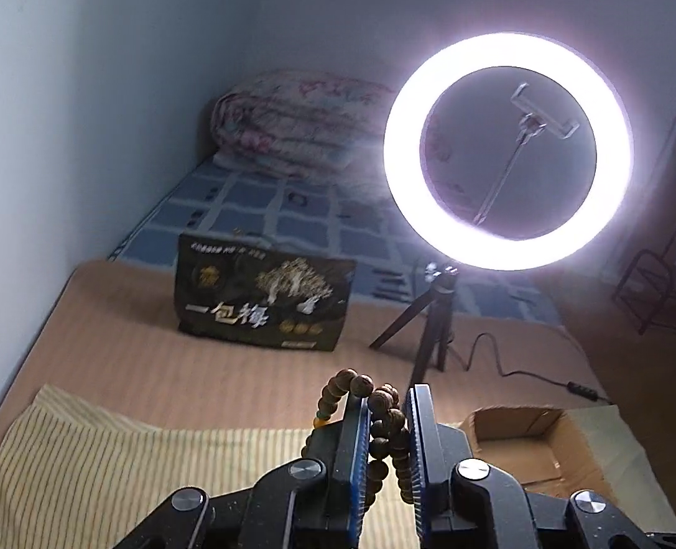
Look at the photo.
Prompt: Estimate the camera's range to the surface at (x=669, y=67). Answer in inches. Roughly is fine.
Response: 48 inches

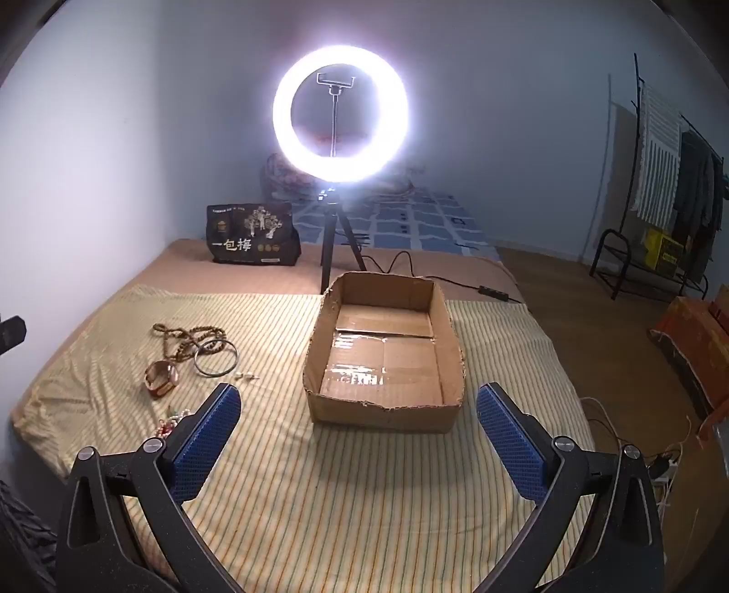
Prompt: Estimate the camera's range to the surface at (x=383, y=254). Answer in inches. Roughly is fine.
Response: 28 inches

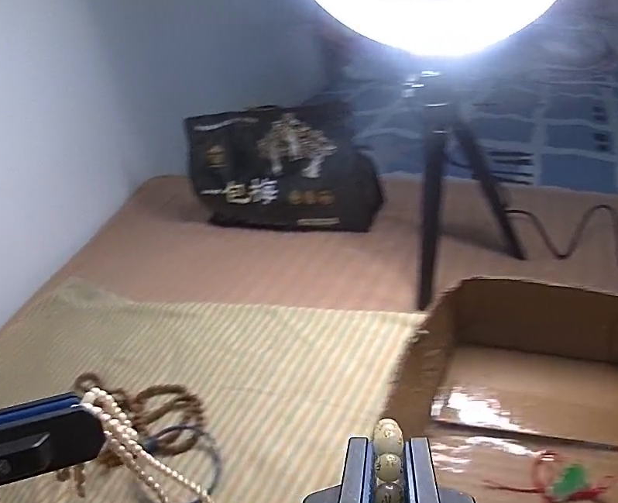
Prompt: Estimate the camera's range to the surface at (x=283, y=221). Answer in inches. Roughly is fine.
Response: 22 inches

